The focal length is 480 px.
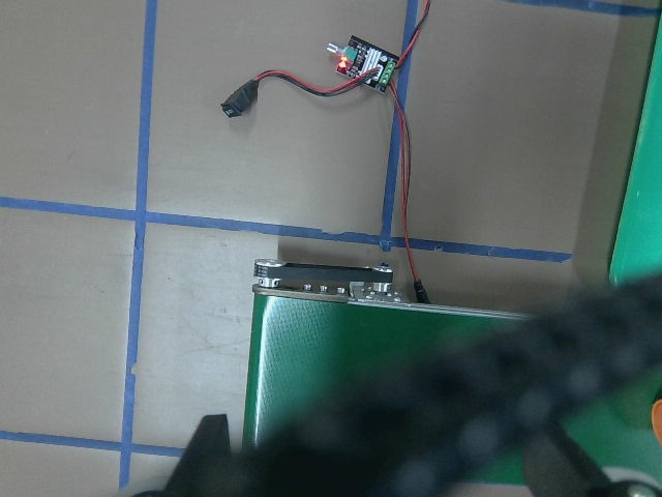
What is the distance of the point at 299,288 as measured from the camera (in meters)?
0.414

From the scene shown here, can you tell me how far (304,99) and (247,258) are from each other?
0.161 metres

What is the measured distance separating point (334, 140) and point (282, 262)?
0.430 feet

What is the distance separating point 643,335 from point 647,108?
394 mm

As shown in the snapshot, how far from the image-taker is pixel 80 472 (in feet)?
1.616

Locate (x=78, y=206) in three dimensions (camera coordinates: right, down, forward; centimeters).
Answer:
(-24.6, -4.2, 46.1)

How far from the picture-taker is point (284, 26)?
1.454 ft

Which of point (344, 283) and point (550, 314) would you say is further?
point (344, 283)

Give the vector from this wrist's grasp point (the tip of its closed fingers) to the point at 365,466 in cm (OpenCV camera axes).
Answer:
(-0.5, -0.8, -5.0)

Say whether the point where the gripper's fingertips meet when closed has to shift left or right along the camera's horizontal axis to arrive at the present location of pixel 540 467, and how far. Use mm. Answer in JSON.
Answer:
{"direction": "right", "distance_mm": 44}

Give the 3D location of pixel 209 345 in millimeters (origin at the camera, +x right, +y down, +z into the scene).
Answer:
(-124, 95, 479)

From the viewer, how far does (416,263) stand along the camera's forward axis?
471mm

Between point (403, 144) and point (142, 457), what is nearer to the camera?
point (403, 144)

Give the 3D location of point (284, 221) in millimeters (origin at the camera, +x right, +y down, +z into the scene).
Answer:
(-47, -28, 465)

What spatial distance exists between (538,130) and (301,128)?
225 mm

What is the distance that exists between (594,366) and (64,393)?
50.4 centimetres

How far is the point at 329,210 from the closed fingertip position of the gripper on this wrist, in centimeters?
31.9

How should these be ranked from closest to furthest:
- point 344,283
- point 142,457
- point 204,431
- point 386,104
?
point 204,431 < point 344,283 < point 386,104 < point 142,457

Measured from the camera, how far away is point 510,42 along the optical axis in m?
0.447

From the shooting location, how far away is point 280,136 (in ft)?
1.493

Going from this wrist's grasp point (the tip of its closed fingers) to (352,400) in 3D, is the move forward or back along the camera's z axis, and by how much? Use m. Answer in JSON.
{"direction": "back", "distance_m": 0.041}

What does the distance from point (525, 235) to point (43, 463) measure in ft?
1.770

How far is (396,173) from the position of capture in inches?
18.13

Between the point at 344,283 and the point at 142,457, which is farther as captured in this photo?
the point at 142,457

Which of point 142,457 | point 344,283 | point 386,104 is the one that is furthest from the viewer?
point 142,457

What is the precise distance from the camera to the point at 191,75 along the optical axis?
1.469ft

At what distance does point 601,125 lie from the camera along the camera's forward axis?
0.457 meters
